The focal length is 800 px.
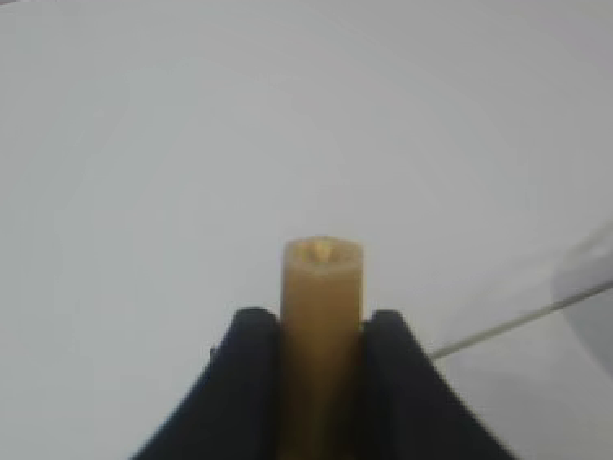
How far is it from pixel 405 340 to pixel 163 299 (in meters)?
0.378

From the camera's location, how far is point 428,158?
0.551 m

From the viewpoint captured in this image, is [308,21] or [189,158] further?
[308,21]

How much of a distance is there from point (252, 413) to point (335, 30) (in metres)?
0.644

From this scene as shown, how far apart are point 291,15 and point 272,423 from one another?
0.667 metres

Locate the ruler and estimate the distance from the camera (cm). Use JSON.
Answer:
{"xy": [319, 364], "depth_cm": 10.9}

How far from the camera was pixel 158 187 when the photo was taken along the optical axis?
0.554 m

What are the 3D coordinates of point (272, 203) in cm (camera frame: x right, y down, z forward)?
(-2.3, -1.7, 52.9)

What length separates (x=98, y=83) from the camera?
2.184 feet

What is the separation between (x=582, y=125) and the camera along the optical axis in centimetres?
56.2

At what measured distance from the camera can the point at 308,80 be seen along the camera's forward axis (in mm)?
641

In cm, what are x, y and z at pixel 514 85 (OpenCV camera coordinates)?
(16.0, -11.2, 61.1)

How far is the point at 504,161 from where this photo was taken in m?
0.541

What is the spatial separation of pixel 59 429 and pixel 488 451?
366 millimetres

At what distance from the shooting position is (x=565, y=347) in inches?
16.63

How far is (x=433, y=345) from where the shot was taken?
431mm

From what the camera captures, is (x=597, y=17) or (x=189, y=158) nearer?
(x=189, y=158)

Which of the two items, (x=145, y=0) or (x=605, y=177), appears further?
(x=145, y=0)
